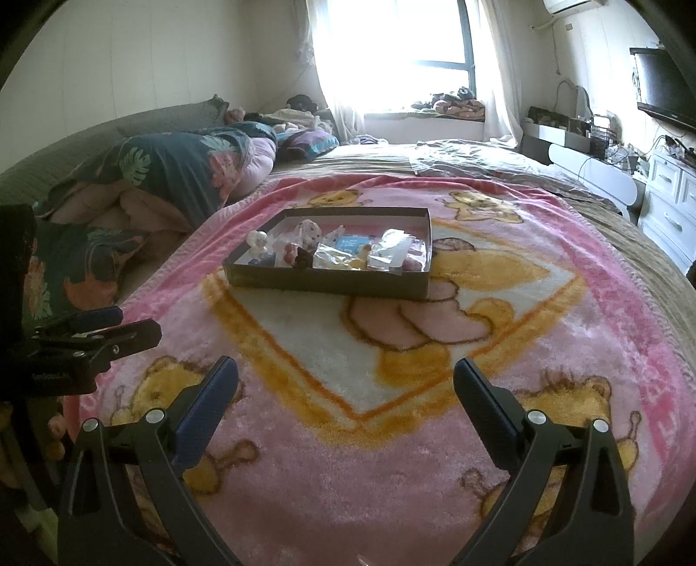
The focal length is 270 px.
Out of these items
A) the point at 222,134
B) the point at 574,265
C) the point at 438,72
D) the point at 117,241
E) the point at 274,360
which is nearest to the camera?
the point at 274,360

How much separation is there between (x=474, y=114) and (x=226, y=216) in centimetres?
277.9

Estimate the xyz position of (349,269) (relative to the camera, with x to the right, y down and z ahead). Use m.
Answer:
(0.005, -0.021, 0.345)

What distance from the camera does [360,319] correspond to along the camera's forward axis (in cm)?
30.3

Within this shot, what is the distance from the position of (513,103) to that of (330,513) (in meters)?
3.09

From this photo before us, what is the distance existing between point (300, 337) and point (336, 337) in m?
0.04

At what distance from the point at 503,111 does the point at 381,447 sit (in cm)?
293.1

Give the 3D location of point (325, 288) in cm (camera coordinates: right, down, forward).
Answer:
(-2.6, 0.3, 34.6)

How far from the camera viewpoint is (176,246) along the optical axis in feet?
2.06

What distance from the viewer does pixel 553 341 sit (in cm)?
22.8

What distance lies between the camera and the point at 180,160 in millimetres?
496

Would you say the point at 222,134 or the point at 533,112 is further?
the point at 533,112

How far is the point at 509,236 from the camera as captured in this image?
1.404 feet

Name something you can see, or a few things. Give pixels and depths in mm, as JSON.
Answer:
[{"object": "blue card", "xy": [351, 243], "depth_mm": 451}]

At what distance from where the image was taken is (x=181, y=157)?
0.50 m

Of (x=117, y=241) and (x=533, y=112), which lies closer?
(x=117, y=241)

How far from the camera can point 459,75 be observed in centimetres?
223.3

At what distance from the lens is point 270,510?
5.41 inches
